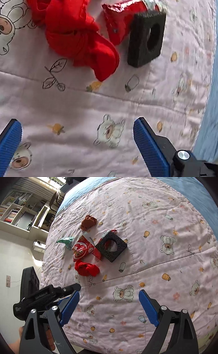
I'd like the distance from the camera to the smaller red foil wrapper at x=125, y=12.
About 183 millimetres
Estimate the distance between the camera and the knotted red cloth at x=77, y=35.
About 135 millimetres
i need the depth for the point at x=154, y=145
About 91 millimetres
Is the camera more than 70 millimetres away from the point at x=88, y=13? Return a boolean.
True
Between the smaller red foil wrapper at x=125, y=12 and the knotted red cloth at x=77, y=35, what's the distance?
About 79 millimetres
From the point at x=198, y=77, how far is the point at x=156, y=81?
About 182 millimetres
